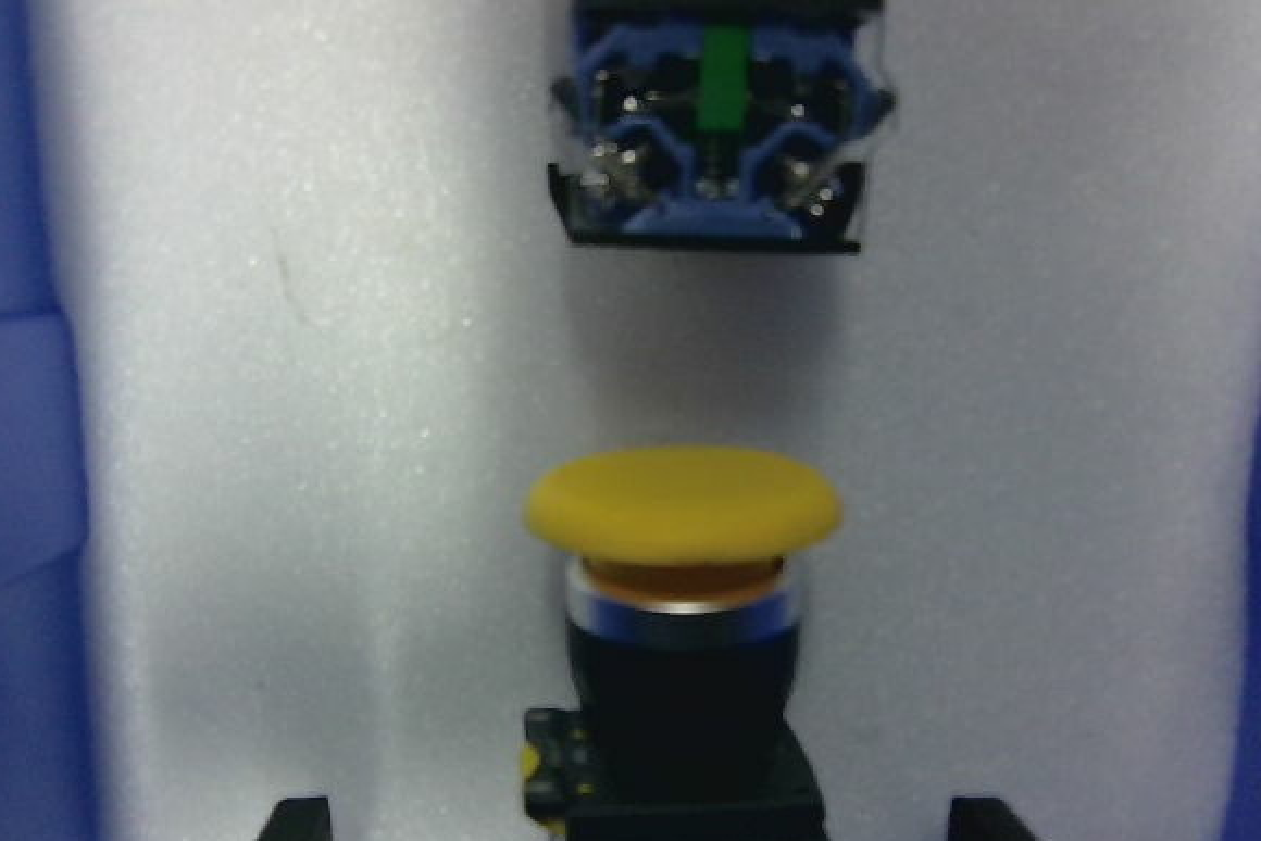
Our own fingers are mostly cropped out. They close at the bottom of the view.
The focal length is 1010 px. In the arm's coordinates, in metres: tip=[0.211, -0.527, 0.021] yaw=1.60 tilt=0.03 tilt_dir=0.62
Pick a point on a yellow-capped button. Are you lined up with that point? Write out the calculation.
Yellow-capped button: pixel (675, 505)
Where the gripper would land: (649, 817)
Offset right in the image ≈ 0.002 m
Offset up in the image ≈ 0.056 m
Image right, in the arm's axes = (cos(yaw), sin(yaw)) = (cos(1.60), sin(1.60)) = (-0.029, 1.000)
Image up, in the arm's axes = (-sin(yaw), cos(yaw)) = (-1.000, -0.029)
Move = offset right × image right + offset up × image up = 0.002 × (-0.029, 1.000) + 0.056 × (-1.000, -0.029) = (-0.056, 0.000) m
Target = tip + move = (0.211, -0.527) + (-0.056, 0.000) = (0.155, -0.527) m
Length of the move = √((-0.056)² + 0.000²) = 0.056 m
Lined up (within 0.02 m)? 0.056 ≥ 0.02, so no
